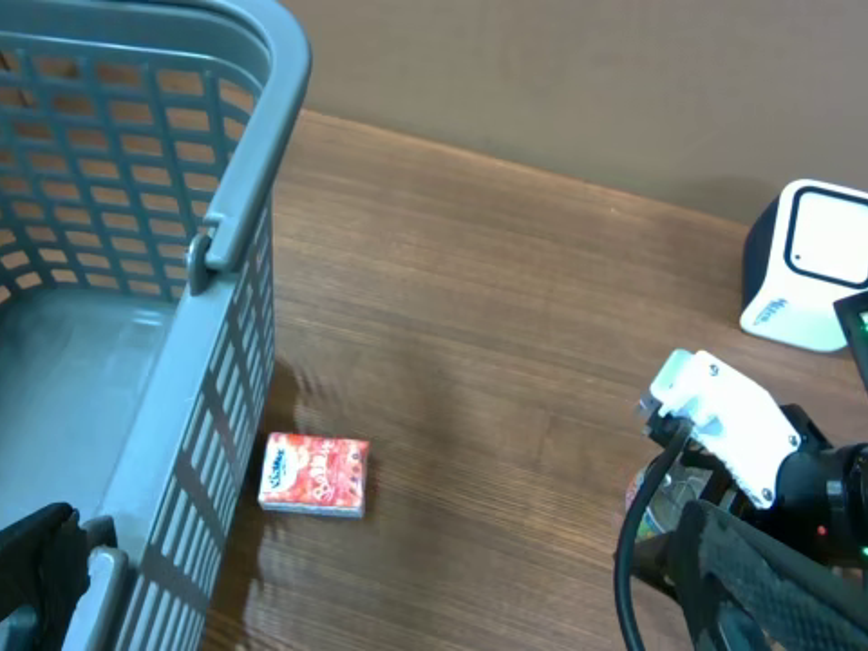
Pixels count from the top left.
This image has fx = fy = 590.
> Measure the sideways offset of the small red box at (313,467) from the jaws.
47 millimetres to the left.
> How far is the grey plastic lattice basket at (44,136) beyond where the jaws currently end, along the gripper axis?
313 millimetres.
> In the direction the gripper is pointing, how far off is the small red box?
257 millimetres.
> Which vertical adjustment, up or down in the camera picture, aims the jaws straight at the grey plastic lattice basket?
Up.
> side-to-side offset of the grey plastic lattice basket from fingertips
214 millimetres to the left.
